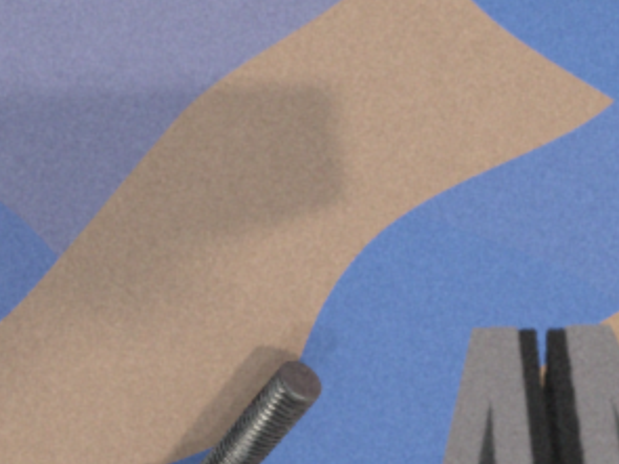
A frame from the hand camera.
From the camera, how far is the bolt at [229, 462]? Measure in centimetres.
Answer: 17.6 cm.
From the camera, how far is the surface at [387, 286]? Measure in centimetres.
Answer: 16.5 cm.
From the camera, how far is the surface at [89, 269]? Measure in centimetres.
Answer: 16.6 cm.
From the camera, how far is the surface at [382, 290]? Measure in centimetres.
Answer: 16.6 cm.
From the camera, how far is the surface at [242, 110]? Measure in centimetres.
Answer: 15.1 cm.
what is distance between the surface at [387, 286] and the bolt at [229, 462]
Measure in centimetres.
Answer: 3.1 cm.
